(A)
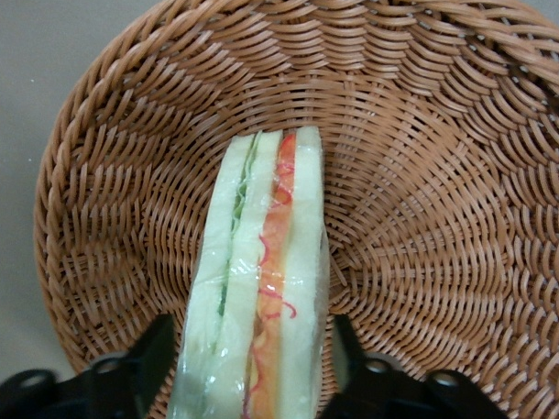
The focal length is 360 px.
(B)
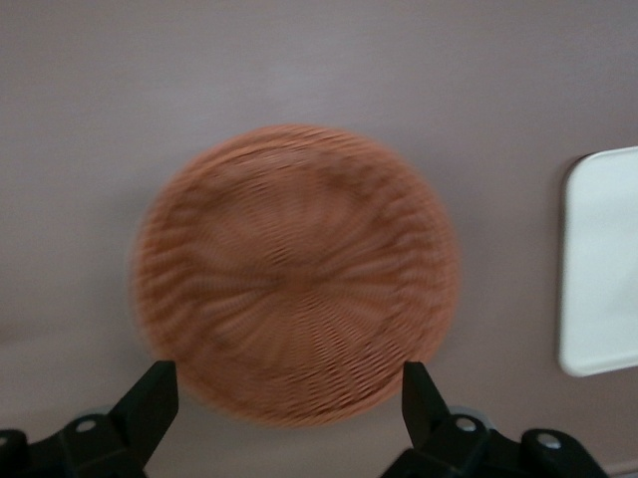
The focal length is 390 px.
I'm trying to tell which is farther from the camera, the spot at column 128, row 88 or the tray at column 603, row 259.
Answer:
The tray at column 603, row 259
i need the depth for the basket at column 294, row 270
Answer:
39 centimeters
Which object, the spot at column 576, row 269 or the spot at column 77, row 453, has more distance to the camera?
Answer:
The spot at column 576, row 269
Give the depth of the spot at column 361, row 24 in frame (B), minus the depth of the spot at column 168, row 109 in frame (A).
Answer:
16 centimeters
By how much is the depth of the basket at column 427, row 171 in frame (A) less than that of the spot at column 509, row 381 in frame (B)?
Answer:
29 centimeters
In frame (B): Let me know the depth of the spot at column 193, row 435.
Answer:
44 centimeters
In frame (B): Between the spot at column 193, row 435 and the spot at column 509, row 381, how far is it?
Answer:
38 centimeters
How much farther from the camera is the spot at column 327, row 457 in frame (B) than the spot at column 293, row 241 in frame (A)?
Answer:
33 centimeters
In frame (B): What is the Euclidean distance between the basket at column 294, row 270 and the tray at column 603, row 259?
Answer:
35 centimeters
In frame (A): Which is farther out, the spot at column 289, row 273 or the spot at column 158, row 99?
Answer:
The spot at column 158, row 99
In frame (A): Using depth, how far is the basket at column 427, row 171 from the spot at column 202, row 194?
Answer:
12 centimeters
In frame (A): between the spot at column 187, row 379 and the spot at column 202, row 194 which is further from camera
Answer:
The spot at column 202, row 194
